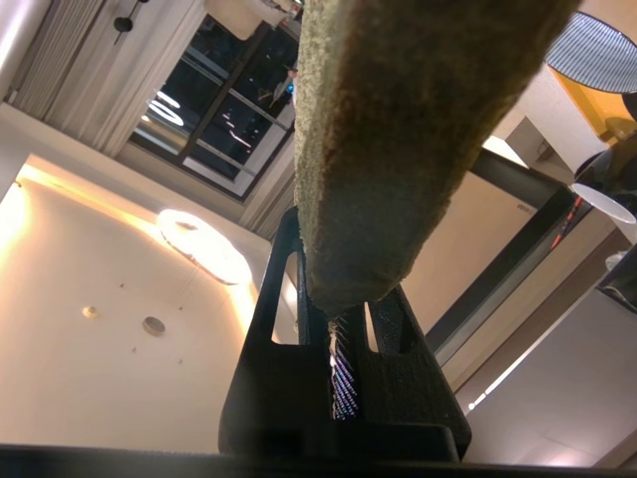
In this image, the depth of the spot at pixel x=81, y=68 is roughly 152.9 in.
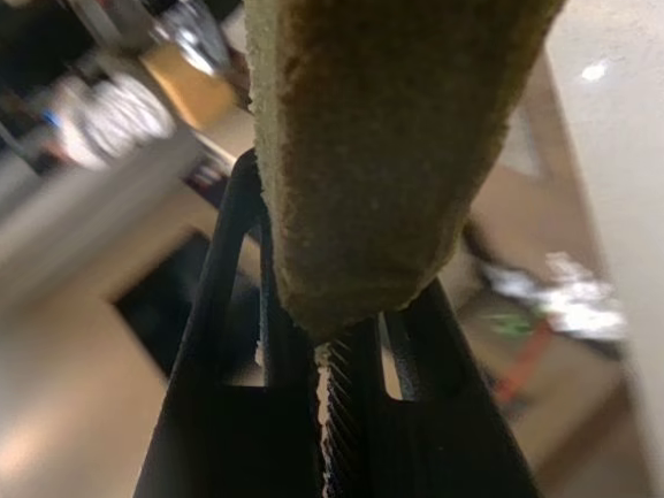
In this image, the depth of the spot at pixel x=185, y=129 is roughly 174.4 in.
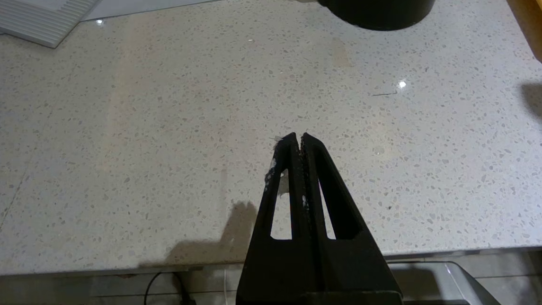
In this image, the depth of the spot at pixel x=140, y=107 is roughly 11.7 in.
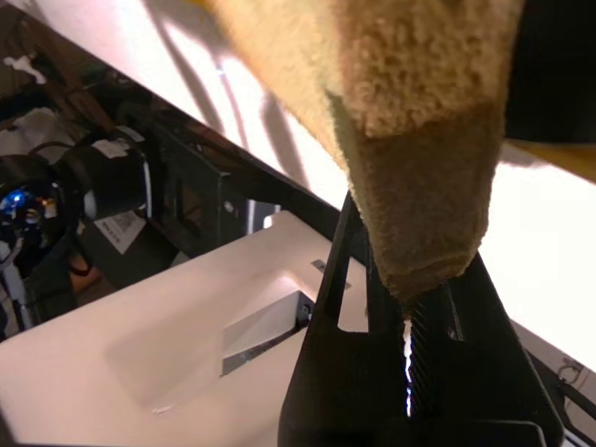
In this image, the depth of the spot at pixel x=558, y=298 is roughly 6.3 in.
